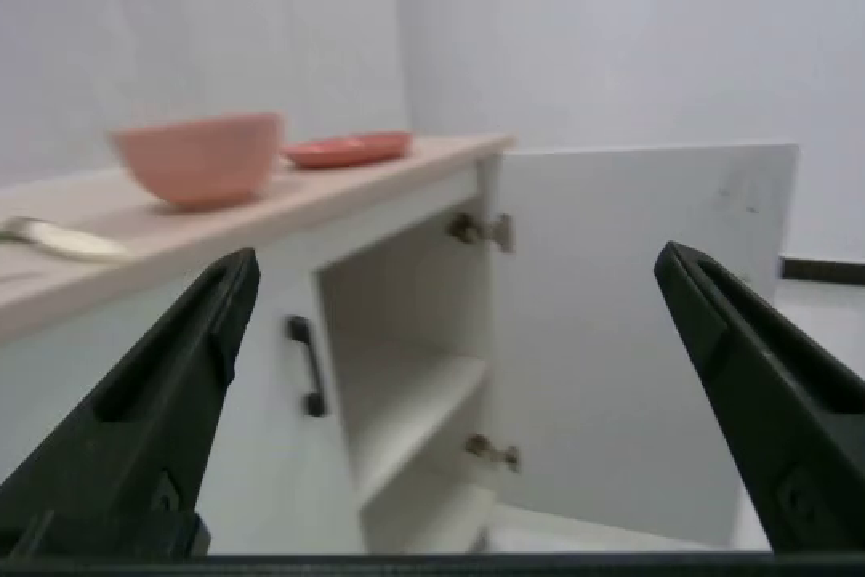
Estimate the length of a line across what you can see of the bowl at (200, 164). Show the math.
Real span: about 12.6 cm
Edges: (132, 174), (277, 154)
Apparent span = sqrt((277 - 132)^2 + (174 - 154)^2) = 146 px
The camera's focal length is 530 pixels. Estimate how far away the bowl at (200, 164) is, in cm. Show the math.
Depth = focal length * real span / apparent span = 530 * 12.6 / 146 = 45.7 cm
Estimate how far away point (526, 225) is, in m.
0.776
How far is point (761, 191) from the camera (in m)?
0.627
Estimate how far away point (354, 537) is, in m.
0.621
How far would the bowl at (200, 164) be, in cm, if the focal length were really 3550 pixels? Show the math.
Depth = focal length * real span / apparent span = 3550 * 12.6 / 146 = 306.4 cm
